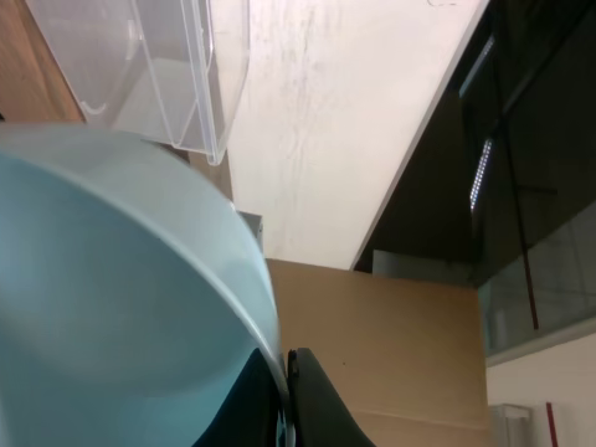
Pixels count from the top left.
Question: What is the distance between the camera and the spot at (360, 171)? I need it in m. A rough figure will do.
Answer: approx. 0.85 m

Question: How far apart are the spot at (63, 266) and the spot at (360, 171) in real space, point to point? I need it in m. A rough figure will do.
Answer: approx. 0.76 m

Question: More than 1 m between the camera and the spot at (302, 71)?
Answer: no

